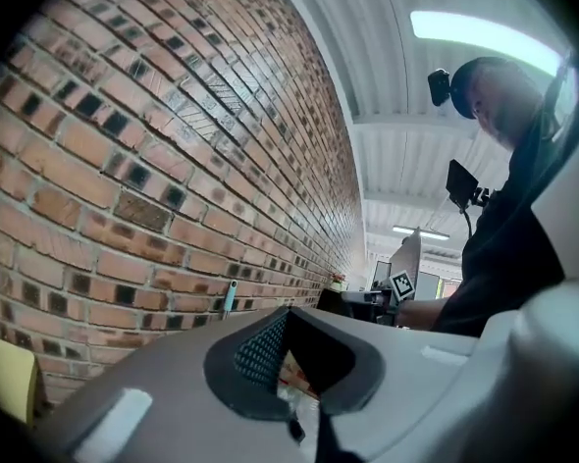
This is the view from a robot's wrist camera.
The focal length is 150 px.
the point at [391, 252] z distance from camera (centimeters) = 436
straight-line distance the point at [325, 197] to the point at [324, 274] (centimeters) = 66
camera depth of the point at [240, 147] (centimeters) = 39
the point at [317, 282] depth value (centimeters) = 112
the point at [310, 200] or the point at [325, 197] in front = point at [310, 200]
